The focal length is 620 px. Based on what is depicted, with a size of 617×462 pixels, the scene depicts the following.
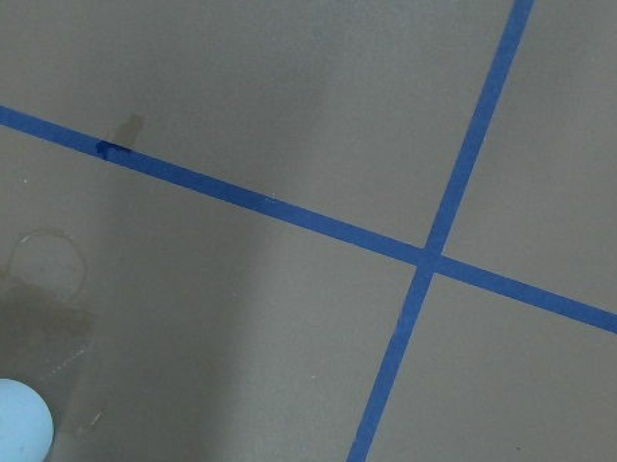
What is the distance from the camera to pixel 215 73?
0.34 m

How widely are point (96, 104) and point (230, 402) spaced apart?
18.2cm

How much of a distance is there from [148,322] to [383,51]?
0.647ft

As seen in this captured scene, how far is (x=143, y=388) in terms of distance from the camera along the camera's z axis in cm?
34.6

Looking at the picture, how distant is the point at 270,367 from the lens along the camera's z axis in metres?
0.35

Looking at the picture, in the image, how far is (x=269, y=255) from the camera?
343 millimetres

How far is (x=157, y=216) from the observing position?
13.45 inches

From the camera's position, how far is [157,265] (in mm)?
343

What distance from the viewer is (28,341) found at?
1.129ft

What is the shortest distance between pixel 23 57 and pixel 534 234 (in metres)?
0.29

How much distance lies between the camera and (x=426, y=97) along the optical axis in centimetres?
34.0

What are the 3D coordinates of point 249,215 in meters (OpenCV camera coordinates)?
(-0.033, -0.008, 0.342)

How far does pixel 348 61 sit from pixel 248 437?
216 millimetres

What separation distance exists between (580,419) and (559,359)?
0.04m

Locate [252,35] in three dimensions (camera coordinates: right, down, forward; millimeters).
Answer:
(-31, -105, 338)

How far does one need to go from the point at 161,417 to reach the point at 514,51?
279mm

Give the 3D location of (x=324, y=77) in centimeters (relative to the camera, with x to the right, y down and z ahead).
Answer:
(0.9, -8.3, 33.9)

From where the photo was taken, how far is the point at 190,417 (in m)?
0.35
